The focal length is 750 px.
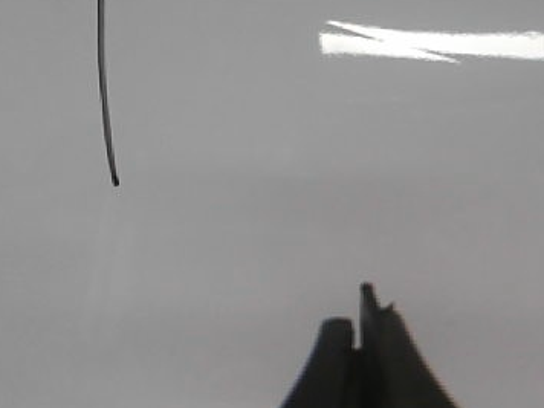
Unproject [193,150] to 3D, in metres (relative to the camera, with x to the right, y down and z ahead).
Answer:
(-0.035, -0.024, 0.343)

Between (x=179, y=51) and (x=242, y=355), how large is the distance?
137 mm

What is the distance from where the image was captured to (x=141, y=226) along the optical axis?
0.348 metres

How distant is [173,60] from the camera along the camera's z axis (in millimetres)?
341

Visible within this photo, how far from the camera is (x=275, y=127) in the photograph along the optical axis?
1.095 ft

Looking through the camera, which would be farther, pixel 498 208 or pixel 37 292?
pixel 37 292

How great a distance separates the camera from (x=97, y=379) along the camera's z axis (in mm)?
350

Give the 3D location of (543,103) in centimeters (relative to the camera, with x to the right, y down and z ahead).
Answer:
(11.4, -4.2, 30.6)

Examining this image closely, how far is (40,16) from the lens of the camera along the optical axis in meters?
0.349

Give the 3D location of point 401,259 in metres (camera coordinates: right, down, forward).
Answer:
(0.055, 0.024, 0.319)

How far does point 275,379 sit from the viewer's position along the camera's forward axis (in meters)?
0.333

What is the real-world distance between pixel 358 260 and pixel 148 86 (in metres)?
0.122

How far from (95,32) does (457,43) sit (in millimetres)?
161

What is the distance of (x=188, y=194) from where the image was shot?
344mm

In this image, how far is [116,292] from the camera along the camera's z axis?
13.76 inches

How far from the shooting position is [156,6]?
1.115 ft

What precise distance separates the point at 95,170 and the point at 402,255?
14.4 centimetres

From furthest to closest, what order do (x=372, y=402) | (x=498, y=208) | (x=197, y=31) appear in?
(x=197, y=31) → (x=498, y=208) → (x=372, y=402)

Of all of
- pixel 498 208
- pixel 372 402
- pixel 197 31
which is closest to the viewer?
pixel 372 402

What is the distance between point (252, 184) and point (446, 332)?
10.6cm

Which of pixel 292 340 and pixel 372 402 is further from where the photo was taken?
pixel 292 340

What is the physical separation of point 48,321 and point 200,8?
0.513 ft
